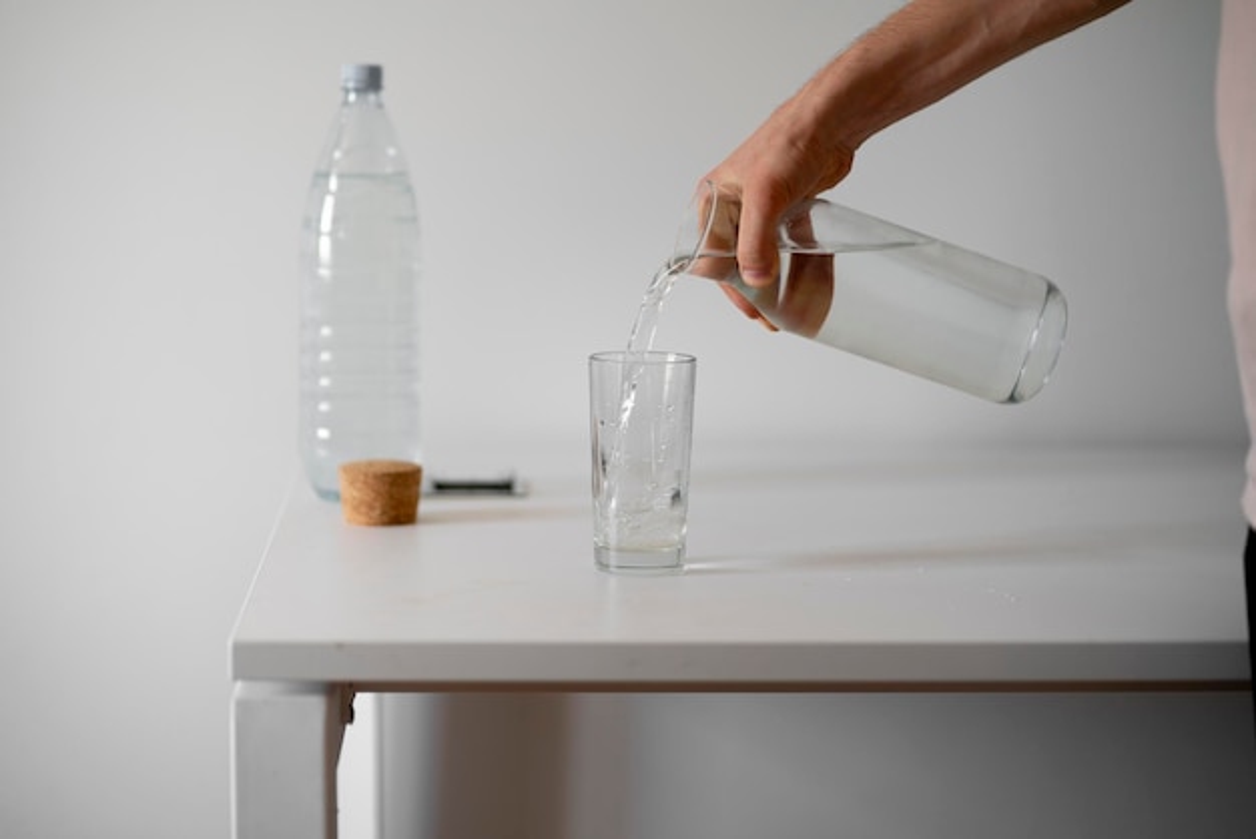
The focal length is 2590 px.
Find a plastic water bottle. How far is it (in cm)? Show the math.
Location: (360, 294)
Edges: (336, 498), (364, 65)
Apparent span = √((364 - 336)² + (498 - 65)²) = 434 px
Actual span ≈ 33.6 cm
Distance from the camera = focal length × actual span / apparent span = 2590 × 33.6 / 434 = 200.5 cm
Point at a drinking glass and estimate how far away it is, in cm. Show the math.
Location: (641, 458)
Edges: (639, 571), (643, 352)
Apparent span = √((643 - 639)² + (571 - 352)²) = 219 px
Actual span ≈ 13.6 cm
Distance from the camera = focal length × actual span / apparent span = 2590 × 13.6 / 219 = 160.8 cm
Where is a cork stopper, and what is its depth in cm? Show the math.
Location: (380, 492)
Edges: (342, 490), (418, 492)
Apparent span = √((418 - 342)² + (492 - 490)²) = 76 px
Actual span ≈ 5.1 cm
Distance from the camera = focal length × actual span / apparent span = 2590 × 5.1 / 76 = 173.8 cm
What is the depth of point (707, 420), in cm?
212.0
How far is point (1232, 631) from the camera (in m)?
1.491
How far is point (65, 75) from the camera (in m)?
2.026
